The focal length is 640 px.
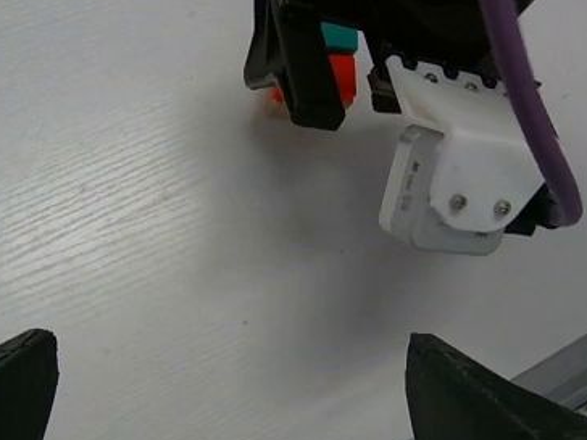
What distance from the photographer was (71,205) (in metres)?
0.367

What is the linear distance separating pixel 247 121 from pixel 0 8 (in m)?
0.164

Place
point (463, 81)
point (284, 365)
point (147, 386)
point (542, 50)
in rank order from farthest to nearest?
point (542, 50) > point (284, 365) > point (147, 386) > point (463, 81)

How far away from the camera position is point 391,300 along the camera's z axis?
409 millimetres

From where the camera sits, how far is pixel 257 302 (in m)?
0.385

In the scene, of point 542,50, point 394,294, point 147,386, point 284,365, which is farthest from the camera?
point 542,50

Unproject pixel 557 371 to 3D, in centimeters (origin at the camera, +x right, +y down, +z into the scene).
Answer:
(17.8, 10.3, 43.2)

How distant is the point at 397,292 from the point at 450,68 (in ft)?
0.607

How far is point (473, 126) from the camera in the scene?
219 millimetres

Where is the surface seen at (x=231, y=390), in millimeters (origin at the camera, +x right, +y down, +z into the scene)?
(-37, 102, 369)

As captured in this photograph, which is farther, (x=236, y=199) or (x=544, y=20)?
(x=544, y=20)

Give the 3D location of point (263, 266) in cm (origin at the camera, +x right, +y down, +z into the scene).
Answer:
(-1.9, 2.9, 39.1)

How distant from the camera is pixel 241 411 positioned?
1.206 ft

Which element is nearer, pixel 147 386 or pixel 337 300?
pixel 147 386

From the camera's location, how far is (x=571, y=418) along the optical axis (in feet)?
0.307

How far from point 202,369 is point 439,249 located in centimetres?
18.8

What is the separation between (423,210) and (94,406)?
227 millimetres

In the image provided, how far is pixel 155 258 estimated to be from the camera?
1.226 ft

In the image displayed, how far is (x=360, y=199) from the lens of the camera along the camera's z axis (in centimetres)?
41.9

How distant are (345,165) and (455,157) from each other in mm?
207

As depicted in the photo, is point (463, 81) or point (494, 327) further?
point (494, 327)

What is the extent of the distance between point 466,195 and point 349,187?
0.199 m

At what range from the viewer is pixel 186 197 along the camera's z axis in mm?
387
